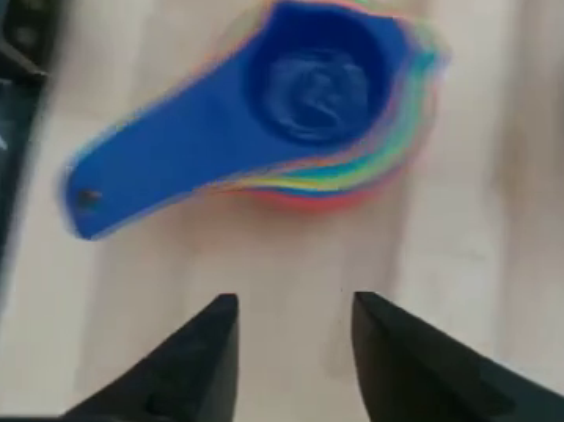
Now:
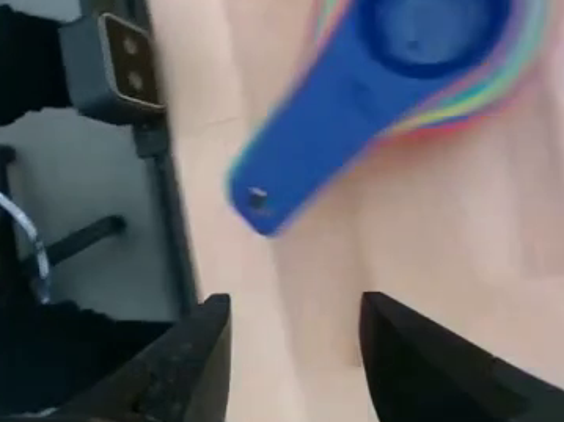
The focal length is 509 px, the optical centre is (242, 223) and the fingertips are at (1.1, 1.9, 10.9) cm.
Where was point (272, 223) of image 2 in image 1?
[97, 226]
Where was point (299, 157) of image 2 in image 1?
[145, 169]
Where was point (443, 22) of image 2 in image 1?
[324, 100]
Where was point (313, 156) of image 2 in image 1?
[159, 172]
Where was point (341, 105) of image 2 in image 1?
[203, 135]
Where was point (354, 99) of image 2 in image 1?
[218, 132]
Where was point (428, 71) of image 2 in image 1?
[296, 138]
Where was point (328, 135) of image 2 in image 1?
[180, 158]
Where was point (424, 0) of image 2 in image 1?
[314, 71]
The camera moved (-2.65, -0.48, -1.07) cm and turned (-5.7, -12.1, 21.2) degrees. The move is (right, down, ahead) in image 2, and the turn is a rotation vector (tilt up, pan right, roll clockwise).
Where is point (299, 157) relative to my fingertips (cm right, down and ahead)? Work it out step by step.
In image 1: (145, 169)
Lens distortion: small
Without the rotation = (145, 169) rotated by (5.7, 12.1, -21.2) degrees = (229, 139)
Disparity in x = 229 - 299 = -70 px
Pixels from centre = 229 - 242 = -13 px
Depth = (focal length * move right - pixels from centre * move ahead) / disparity = (509 * (-2.65) - (-13) * (-1.07)) / (-70) = (-1348.85 - 13.91) / (-70) = -1362.76 / (-70) = 19.5 cm
Right of the camera = (x - centre x) * depth / focal length = (299 - 242) * 19.5 / 509 = 2.2 cm
Down from the camera = (y - centre y) * depth / focal length = (157 - 223) * 19.5 / 509 = -2.5 cm
From the fingertips = (right, down, depth) - fingertips = (2.2, -2.5, 19.5) - (1.1, 1.9, 10.9) = (1.1, -4.4, 8.6) cm
Would closing now pinch that exact spot? no
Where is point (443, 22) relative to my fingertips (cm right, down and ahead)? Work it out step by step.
In image 1: (324, 100)
Lens distortion: small
Without the rotation = (324, 100) rotated by (5.7, 12.1, -21.2) degrees = (377, -6)
Disparity in x = 377 - 443 = -66 px
Pixels from centre = 377 - 242 = 135 px
Depth = (focal length * move right - pixels from centre * move ahead) / disparity = (509 * (-2.65) - 135 * (-1.07)) / (-66) = (-1348.85 - (-144.45)) / (-66) = -1204.4 / (-66) = 18.2 cm
Right of the camera = (x - centre x) * depth / focal length = (443 - 242) * 18.2 / 509 = 7.2 cm
Down from the camera = (y - centre y) * depth / focal length = (22 - 223) * 18.2 / 509 = -7.2 cm
From the fingertips = (right, down, depth) - fingertips = (7.2, -7.2, 18.2) - (1.1, 1.9, 10.9) = (6.1, -9.1, 7.3) cm
Would closing now pinch that exact spot? no
